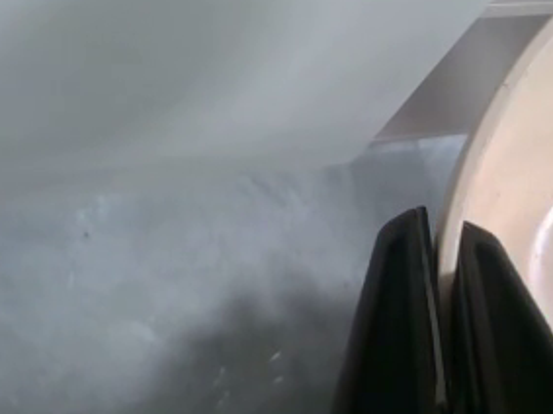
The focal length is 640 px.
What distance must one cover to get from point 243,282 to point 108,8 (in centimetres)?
52.9

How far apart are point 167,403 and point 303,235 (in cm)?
25.7

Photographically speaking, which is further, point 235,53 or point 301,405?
point 301,405

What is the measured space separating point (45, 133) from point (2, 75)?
9.2 centimetres

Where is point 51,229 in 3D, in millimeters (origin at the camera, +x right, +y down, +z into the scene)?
(-248, 28, 763)

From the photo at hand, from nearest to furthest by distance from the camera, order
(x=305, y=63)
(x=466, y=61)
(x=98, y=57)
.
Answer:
1. (x=98, y=57)
2. (x=305, y=63)
3. (x=466, y=61)

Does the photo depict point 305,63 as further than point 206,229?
No

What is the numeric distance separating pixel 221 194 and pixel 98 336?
0.22m

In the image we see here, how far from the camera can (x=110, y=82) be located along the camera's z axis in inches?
13.86

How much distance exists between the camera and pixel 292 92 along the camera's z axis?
0.41 m

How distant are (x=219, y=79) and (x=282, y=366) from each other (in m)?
0.48

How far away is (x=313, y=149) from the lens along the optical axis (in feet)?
1.91

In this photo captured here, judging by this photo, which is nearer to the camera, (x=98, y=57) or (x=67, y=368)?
(x=98, y=57)

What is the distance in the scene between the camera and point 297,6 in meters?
0.30

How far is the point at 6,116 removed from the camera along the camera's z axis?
1.230ft

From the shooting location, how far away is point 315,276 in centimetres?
78.9

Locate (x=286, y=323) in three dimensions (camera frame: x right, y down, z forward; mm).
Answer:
(14, 144, 775)

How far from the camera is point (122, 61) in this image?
0.33 metres

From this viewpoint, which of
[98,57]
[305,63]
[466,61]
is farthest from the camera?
[466,61]

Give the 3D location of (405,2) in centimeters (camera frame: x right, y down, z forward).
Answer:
(6.4, -10.0, 31.1)

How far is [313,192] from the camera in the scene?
808 mm

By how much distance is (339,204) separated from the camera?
80.8 cm

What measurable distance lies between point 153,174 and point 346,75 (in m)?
0.22
